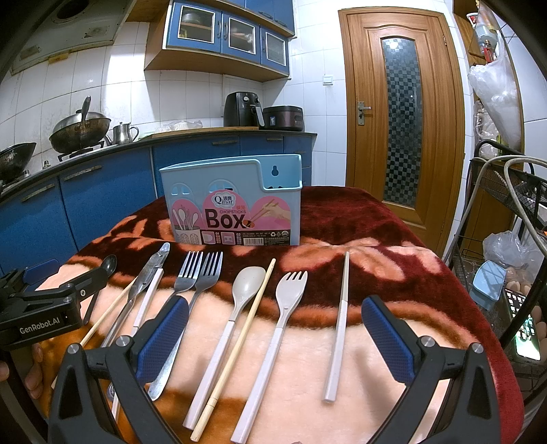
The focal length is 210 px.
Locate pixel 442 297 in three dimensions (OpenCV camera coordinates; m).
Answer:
(0.168, 0.060, 0.154)

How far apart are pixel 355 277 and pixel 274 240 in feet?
0.38

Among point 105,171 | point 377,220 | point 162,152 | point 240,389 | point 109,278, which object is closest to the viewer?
point 240,389

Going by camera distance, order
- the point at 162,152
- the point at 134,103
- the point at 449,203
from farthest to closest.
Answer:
the point at 449,203 → the point at 134,103 → the point at 162,152

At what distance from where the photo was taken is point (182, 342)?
133 millimetres

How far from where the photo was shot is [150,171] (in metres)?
0.67

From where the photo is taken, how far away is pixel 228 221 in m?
0.26

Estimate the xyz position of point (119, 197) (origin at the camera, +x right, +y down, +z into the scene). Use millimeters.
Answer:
(-561, -142, 599)

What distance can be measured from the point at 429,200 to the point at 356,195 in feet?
3.69

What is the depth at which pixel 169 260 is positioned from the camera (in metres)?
0.23

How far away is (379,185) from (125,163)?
150.9 cm

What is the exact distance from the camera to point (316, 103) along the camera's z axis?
137.3cm

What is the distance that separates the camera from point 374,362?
0.366 ft

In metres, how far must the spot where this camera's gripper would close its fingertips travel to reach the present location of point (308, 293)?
0.06

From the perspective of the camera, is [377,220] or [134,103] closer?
[377,220]

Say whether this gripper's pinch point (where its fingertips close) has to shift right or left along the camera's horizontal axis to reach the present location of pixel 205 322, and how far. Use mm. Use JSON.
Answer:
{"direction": "left", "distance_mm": 56}

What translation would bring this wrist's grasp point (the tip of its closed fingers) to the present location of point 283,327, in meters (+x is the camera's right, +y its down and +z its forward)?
(0.006, 0.031, 0.018)

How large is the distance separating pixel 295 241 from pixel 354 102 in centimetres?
144.0

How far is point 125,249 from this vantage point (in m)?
0.26

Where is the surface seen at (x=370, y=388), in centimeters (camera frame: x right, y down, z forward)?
(6.0, 9.4, 9.5)

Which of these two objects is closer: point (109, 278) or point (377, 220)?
point (109, 278)

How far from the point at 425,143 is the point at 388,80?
506 mm

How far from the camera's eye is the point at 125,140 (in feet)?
2.70

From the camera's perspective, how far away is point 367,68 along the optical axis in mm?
1011

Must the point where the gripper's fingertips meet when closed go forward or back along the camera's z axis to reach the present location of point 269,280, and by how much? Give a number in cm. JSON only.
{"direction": "forward", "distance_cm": 7.4}

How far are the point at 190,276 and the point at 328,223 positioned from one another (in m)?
0.22

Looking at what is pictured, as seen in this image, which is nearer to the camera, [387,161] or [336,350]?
[336,350]
